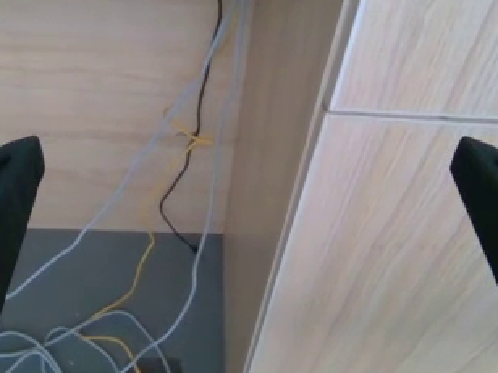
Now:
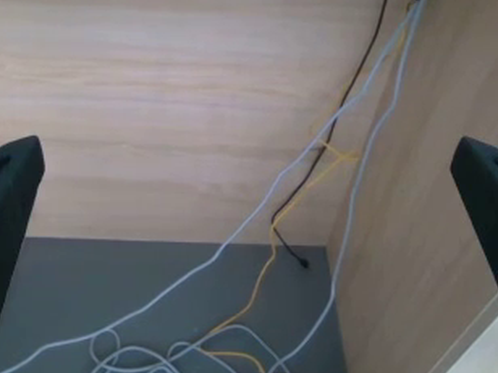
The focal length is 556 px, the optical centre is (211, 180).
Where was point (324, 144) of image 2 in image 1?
[195, 129]
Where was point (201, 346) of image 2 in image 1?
[79, 331]
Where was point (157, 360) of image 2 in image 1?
[32, 345]
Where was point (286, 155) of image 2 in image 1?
[162, 141]
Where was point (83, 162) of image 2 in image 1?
out of view
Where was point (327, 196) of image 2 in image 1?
[211, 182]
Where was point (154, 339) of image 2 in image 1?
[31, 324]
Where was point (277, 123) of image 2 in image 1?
[144, 108]
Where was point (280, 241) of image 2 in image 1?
[169, 228]
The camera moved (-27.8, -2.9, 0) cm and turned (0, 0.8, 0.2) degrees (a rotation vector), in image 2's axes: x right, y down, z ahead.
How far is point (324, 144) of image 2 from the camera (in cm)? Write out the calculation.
Same point in image 1: (195, 129)
Lens distortion: small
Without the rotation = (195, 129) rotated by (0, -0.8, -0.2) degrees = (187, 129)
Shift in x = 187 − 324 = -137 px
Pixels from centre = 187 − 211 = -24 px
Depth = (focal length × move right − pixels from centre × move ahead) ÷ shift = (556 × (-27.8) − (-24) × 0) ÷ (-137) = (-15456.8 − 0) ÷ (-137) = -15456.8 ÷ (-137) = 112.8 cm
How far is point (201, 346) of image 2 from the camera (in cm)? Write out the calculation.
Same point in image 1: (79, 331)
Lens distortion: small
Without the rotation = (79, 331) rotated by (0, -0.8, -0.2) degrees = (71, 332)
Shift in x = 71 − 201 = -130 px
Pixels from centre = 71 − 211 = -140 px
Depth = (focal length × move right − pixels from centre × move ahead) ÷ shift = (556 × (-27.8) − (-140) × 0) ÷ (-130) = (-15456.8 − 0) ÷ (-130) = -15456.8 ÷ (-130) = 118.9 cm
